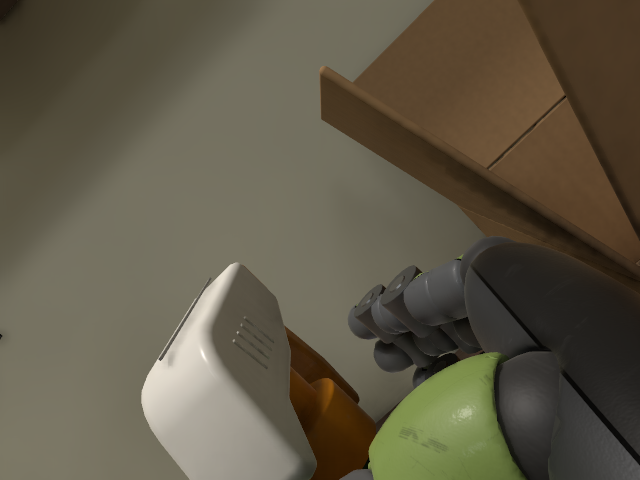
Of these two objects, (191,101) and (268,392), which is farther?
(191,101)

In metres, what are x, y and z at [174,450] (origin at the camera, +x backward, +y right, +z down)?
(-0.119, -0.033, 0.047)

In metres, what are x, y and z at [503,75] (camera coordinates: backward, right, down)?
(-0.387, 0.135, -0.121)

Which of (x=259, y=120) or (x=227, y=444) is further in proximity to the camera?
(x=259, y=120)

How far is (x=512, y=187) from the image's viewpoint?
0.504 ft

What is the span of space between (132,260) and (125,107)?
0.143 m

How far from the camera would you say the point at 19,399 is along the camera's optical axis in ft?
1.740

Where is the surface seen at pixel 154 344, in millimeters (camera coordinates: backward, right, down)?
(-520, -163, 103)

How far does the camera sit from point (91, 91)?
1.570 ft

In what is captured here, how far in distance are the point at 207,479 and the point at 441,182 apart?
7.56 inches

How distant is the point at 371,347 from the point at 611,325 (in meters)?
0.449

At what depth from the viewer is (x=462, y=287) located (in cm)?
14.2

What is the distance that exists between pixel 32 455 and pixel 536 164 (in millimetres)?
553

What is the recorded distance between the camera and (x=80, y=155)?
1.603 ft

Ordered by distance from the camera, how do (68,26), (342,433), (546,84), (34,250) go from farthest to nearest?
(34,250) → (68,26) → (546,84) → (342,433)

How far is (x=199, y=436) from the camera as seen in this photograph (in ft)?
0.386

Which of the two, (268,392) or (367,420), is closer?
(268,392)

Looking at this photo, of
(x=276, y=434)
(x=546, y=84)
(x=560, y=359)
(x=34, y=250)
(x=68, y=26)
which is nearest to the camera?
(x=560, y=359)

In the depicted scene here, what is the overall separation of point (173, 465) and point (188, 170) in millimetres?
302

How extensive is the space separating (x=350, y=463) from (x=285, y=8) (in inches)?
16.56

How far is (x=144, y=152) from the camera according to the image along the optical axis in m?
0.488

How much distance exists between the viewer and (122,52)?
0.473 metres

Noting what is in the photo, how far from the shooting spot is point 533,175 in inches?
15.28
